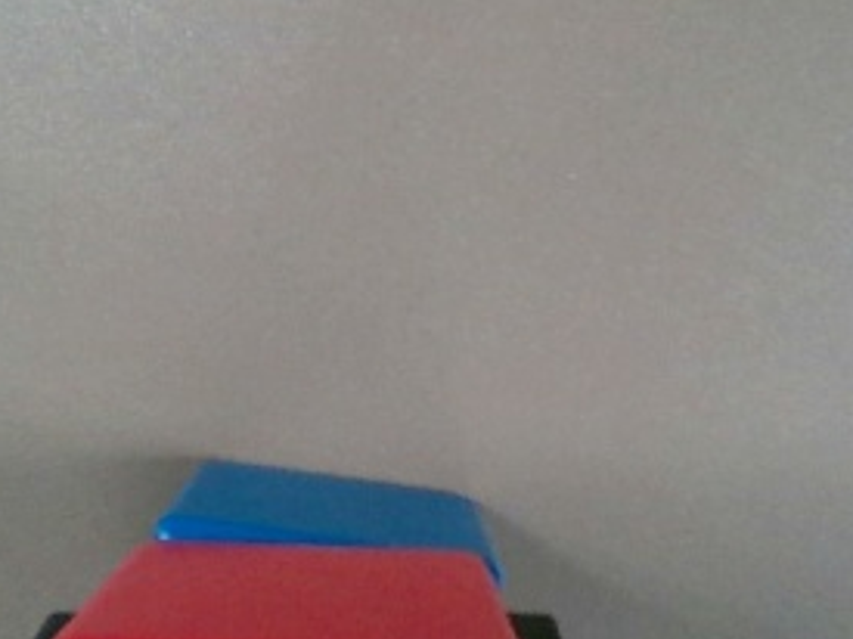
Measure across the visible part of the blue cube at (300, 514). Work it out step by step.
Physical span ≈ 5.2 cm
Endpoints: (179, 498), (493, 542)
Span in the image = √((493 − 179)² + (542 − 498)²) = 317 px
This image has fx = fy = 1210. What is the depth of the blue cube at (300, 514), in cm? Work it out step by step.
Distance from the camera = focal length × physical span ÷ span in the image = 1210 × 5.2 ÷ 317 = 19.8 cm
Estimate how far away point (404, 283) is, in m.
0.216
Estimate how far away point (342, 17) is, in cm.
21.5
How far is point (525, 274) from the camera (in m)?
0.217
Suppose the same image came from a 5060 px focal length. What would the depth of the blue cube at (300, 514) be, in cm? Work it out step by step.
Distance from the camera = focal length × physical span ÷ span in the image = 5060 × 5.2 ÷ 317 = 83.0 cm
